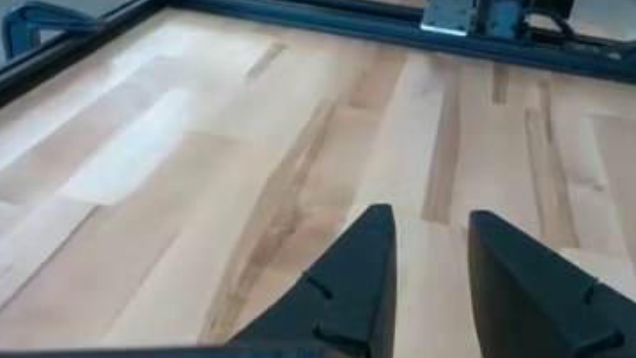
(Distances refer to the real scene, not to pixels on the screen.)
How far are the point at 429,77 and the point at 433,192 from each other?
18.1 cm

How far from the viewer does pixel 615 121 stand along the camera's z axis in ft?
1.572

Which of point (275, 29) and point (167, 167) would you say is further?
point (275, 29)

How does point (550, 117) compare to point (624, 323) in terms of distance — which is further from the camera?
point (550, 117)

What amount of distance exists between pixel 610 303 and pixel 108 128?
0.415 meters

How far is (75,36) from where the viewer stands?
1.723 feet

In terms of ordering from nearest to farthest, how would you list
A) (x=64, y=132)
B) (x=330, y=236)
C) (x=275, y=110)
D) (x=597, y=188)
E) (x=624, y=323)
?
(x=624, y=323) < (x=330, y=236) < (x=597, y=188) < (x=64, y=132) < (x=275, y=110)

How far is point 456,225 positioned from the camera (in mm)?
357

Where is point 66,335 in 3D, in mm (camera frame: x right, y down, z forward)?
(-115, 71, 285)

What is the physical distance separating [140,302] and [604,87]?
462mm

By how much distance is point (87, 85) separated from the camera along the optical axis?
0.483 metres

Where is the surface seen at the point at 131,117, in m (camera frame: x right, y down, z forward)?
(-0.138, -0.047, 0.448)

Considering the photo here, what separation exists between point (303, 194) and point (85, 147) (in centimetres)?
15.5

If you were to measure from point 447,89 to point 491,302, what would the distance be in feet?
1.462

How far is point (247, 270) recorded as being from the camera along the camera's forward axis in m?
0.323

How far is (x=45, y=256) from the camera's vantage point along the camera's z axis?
0.327 meters

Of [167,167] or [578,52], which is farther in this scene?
[578,52]

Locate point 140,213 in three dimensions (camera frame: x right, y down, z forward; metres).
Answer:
(-0.104, 0.020, 0.358)

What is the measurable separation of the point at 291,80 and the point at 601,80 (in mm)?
313

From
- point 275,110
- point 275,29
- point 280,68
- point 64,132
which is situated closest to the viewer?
point 64,132

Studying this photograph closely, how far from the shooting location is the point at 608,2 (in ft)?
2.717

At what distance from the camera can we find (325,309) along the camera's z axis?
6.9cm

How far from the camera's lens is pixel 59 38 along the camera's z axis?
518 mm
